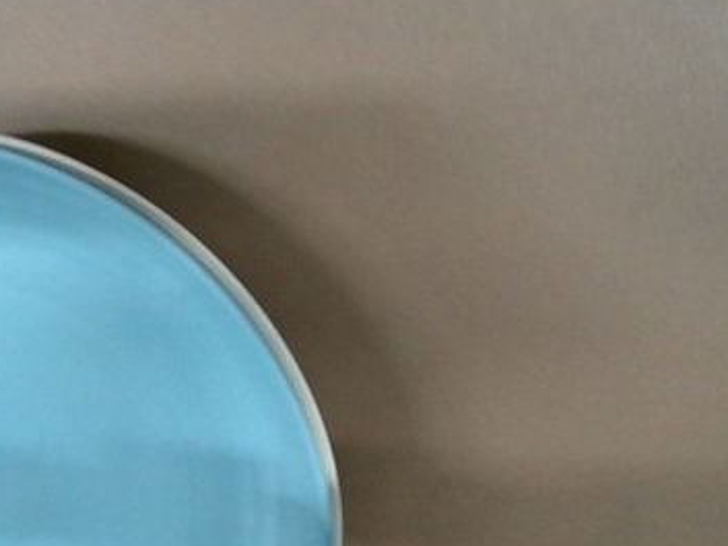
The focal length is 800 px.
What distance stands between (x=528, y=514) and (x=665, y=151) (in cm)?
9.5

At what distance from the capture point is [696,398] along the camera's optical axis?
198 mm

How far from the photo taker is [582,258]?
0.192m

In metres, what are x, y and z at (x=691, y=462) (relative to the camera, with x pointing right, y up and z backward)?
(0.079, -0.047, -0.202)

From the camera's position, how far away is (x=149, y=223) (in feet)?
0.547

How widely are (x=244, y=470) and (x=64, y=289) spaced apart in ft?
0.203

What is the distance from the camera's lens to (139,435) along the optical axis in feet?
0.635

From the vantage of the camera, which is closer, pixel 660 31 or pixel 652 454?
pixel 660 31

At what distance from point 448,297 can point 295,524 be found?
66mm

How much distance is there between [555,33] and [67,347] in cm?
13.2

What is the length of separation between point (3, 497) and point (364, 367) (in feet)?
0.342

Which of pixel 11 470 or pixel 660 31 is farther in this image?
pixel 11 470

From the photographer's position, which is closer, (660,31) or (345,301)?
(660,31)

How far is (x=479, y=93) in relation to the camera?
0.184m

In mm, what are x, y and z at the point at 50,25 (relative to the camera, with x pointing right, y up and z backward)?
(-75, 59, -188)

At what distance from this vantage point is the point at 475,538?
0.698 feet

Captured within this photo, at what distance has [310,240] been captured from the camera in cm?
19.5

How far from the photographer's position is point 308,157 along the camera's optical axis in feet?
0.626

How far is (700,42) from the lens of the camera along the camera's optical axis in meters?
0.178

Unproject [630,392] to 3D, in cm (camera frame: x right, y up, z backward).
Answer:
(6.3, -2.9, -19.9)

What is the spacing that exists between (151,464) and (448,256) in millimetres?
90
